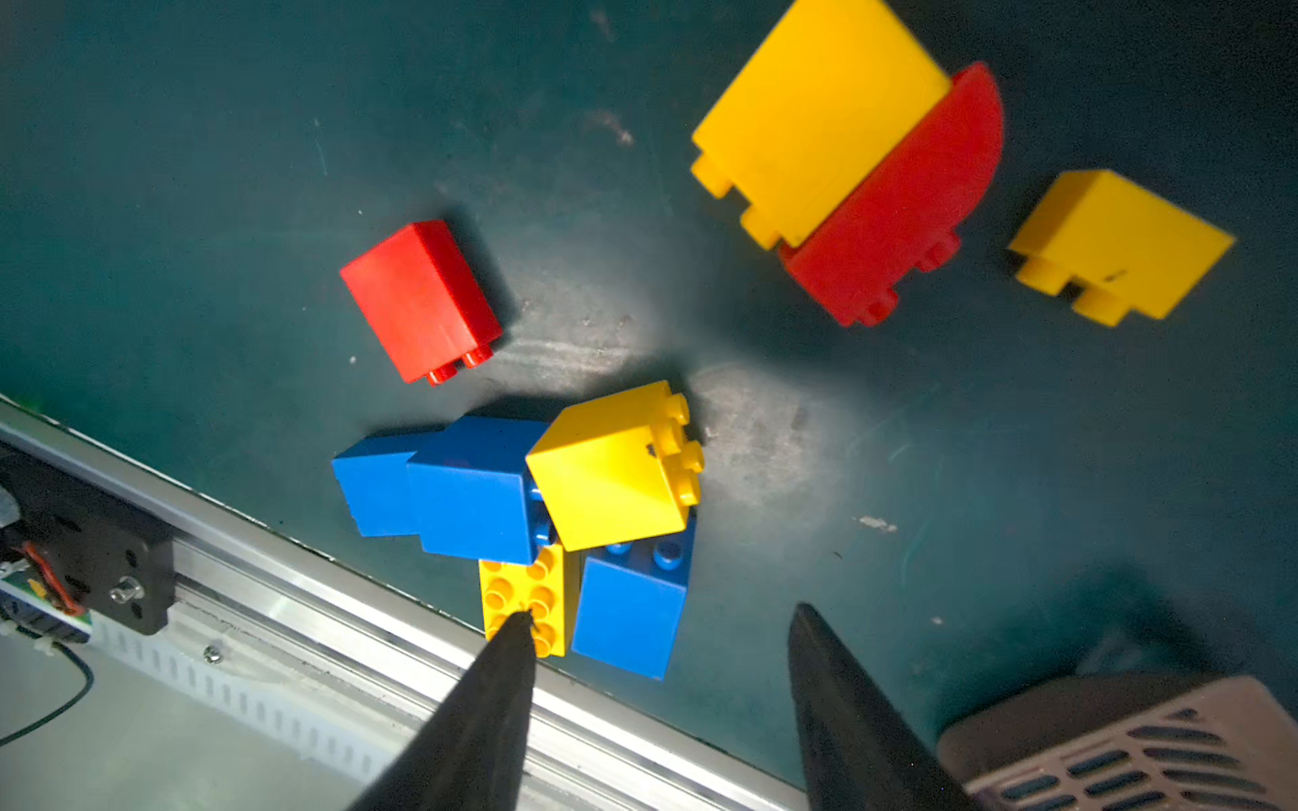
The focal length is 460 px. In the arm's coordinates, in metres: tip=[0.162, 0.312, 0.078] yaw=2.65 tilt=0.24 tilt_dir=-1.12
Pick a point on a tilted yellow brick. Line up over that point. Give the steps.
Tilted yellow brick: at (610, 467)
Where the gripper would land: (671, 527)
Offset right in the image ≈ -0.017 m
Offset up in the image ≈ 0.016 m
Image right, in the arm's axes = (cos(yaw), sin(yaw)) = (cos(2.65), sin(2.65)) = (-0.882, 0.472)
Image up, in the arm's axes = (-sin(yaw), cos(yaw)) = (-0.472, -0.882)
Move = offset right × image right + offset up × image up = -0.017 × (-0.882, 0.472) + 0.016 × (-0.472, -0.882) = (0.007, -0.022) m
Goal = tip + move = (0.162, 0.312) + (0.007, -0.022) = (0.169, 0.290) m
Distance to move = √(0.007² + (-0.022)²) = 0.023 m
Lined up before moving (within 0.02 m)? 0.023 ≥ 0.02, so no
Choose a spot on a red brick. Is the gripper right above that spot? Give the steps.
Red brick: at (421, 301)
Where the gripper would land: (671, 527)
Offset right in the image ≈ -0.079 m
Offset up in the image ≈ 0.054 m
Image right, in the arm's axes = (cos(yaw), sin(yaw)) = (cos(2.65), sin(2.65)) = (-0.882, 0.472)
Image up, in the arm's axes = (-sin(yaw), cos(yaw)) = (-0.472, -0.882)
Move = offset right × image right + offset up × image up = -0.079 × (-0.882, 0.472) + 0.054 × (-0.472, -0.882) = (0.044, -0.085) m
Goal = tip + move = (0.162, 0.312) + (0.044, -0.085) = (0.206, 0.227) m
Distance to move = √(0.044² + (-0.085)²) = 0.096 m
Lined up (within 0.02 m)? 0.096 ≥ 0.02, so no
